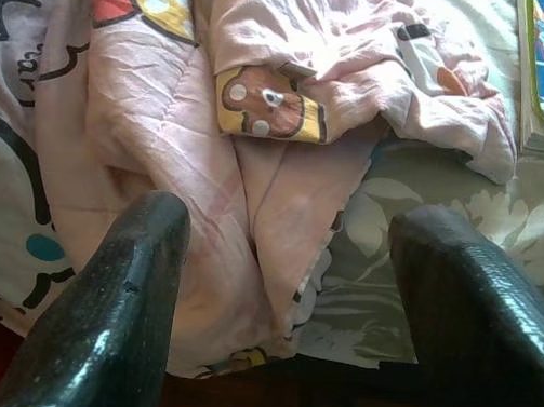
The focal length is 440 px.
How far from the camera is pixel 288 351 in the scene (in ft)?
1.080

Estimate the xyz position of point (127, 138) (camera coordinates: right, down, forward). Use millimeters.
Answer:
(-78, -35, 231)

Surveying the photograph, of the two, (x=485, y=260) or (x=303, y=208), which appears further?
(x=303, y=208)

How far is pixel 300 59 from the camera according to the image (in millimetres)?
261

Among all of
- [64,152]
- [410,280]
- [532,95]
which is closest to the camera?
[410,280]

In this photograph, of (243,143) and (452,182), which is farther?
(452,182)

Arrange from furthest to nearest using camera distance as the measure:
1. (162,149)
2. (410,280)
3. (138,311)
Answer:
(162,149) > (410,280) > (138,311)

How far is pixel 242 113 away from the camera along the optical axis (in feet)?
0.797

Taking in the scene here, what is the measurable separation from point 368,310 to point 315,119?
17.6 cm

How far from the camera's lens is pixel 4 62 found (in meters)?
0.274

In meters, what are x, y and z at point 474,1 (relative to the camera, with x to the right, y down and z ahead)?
(0.182, -0.183, 0.396)

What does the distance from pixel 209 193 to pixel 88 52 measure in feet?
0.411

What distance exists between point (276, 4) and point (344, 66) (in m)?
0.059

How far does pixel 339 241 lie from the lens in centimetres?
29.8

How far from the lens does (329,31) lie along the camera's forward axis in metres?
0.295

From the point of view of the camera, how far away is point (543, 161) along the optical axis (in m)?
0.299

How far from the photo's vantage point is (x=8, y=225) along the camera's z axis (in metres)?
0.304

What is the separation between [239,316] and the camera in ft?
0.910

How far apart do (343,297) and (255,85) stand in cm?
18.1

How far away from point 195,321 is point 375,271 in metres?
0.128

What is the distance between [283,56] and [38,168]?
0.582ft

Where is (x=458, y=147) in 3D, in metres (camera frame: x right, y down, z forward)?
(0.110, -0.033, 0.262)
